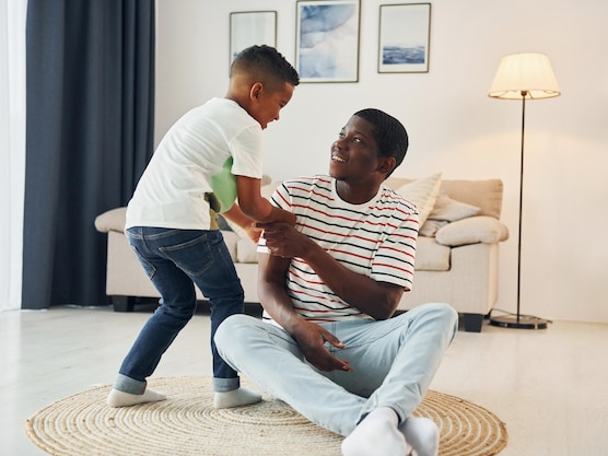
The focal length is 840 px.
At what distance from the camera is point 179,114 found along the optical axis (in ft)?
17.3

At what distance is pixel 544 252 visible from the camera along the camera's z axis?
15.4 feet

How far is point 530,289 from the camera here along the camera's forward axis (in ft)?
15.4

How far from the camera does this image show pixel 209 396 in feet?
7.56

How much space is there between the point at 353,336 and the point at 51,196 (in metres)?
2.72

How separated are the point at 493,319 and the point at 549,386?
162 cm

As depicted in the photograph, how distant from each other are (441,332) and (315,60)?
3420 millimetres

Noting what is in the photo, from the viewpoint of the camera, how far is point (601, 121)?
4.58 m

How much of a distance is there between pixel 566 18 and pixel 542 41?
0.57ft

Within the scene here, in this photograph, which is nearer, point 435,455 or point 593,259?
point 435,455

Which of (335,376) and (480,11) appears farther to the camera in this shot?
(480,11)

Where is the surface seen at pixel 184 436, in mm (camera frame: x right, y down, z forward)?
(-266, 465, 1877)

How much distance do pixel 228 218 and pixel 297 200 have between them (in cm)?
25

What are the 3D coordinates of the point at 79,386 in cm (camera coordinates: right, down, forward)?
(-65, 46, 243)

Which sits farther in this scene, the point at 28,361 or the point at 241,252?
the point at 241,252

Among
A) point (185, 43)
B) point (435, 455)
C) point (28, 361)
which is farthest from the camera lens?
point (185, 43)

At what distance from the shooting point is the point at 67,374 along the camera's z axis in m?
2.62

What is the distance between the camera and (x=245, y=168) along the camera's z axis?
79.5 inches

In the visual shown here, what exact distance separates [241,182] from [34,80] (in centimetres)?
260

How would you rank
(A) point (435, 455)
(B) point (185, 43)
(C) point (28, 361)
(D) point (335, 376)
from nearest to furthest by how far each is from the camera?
1. (A) point (435, 455)
2. (D) point (335, 376)
3. (C) point (28, 361)
4. (B) point (185, 43)

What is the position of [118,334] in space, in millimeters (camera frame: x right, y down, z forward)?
(-784, 449, 3573)

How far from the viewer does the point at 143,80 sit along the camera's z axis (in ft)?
16.2

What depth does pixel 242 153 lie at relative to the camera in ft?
6.63
